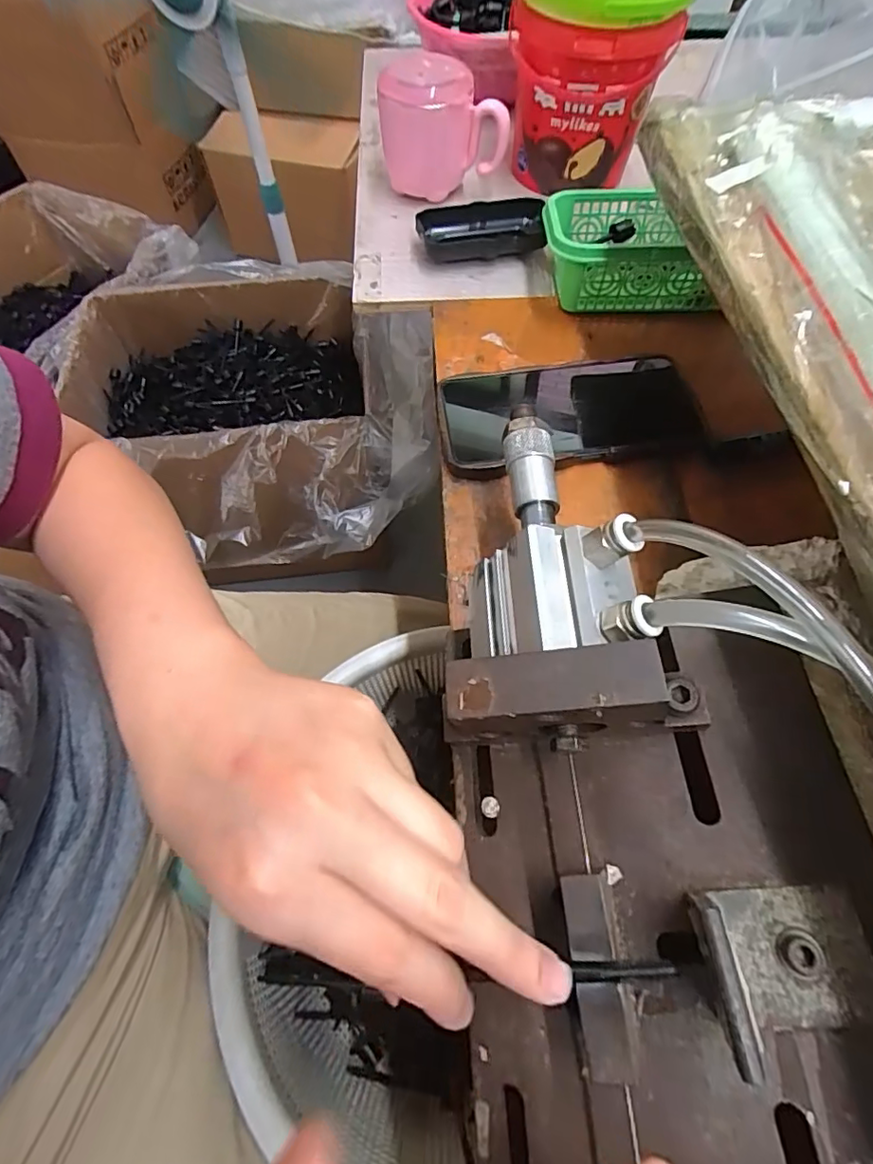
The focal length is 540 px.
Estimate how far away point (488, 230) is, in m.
0.440
